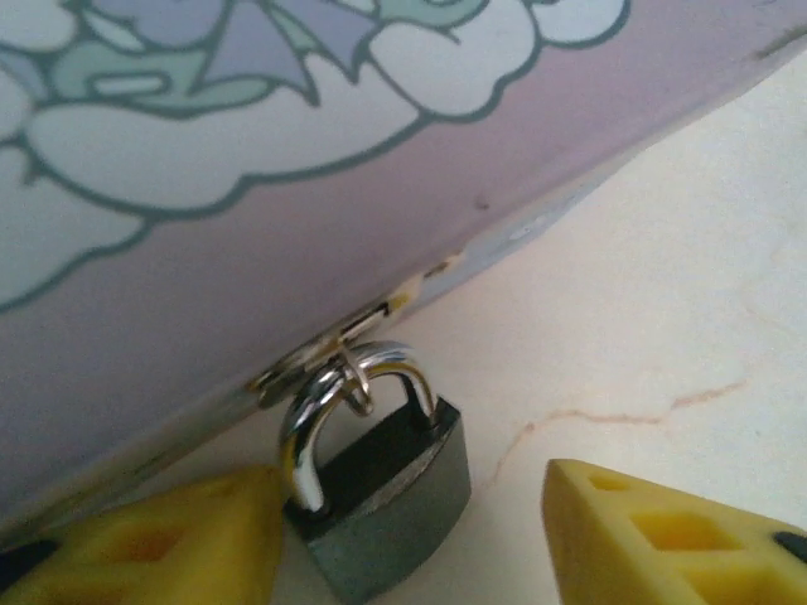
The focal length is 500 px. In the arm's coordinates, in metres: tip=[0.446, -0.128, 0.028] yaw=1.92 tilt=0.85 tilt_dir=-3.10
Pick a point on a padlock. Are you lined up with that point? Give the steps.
Padlock: at (385, 485)
Going straight down, the gripper lands at: (412, 486)
Error right in the image ≈ -0.007 m
Error up in the image ≈ 0.001 m
Image right, in the arm's axes = (cos(yaw), sin(yaw)) = (cos(1.92), sin(1.92)) = (-0.342, 0.940)
Image up, in the arm's axes = (-sin(yaw), cos(yaw)) = (-0.940, -0.342)
Move = error right × image right + error up × image up = -0.007 × (-0.342, 0.940) + 0.001 × (-0.940, -0.342) = (0.001, -0.007) m
Goal = tip + move = (0.446, -0.128) + (0.001, -0.007) = (0.447, -0.135) m
Distance to move = √(0.001² + (-0.007)²) = 0.007 m
Lined up (within 0.02 m)? 0.007 < 0.02, so yes
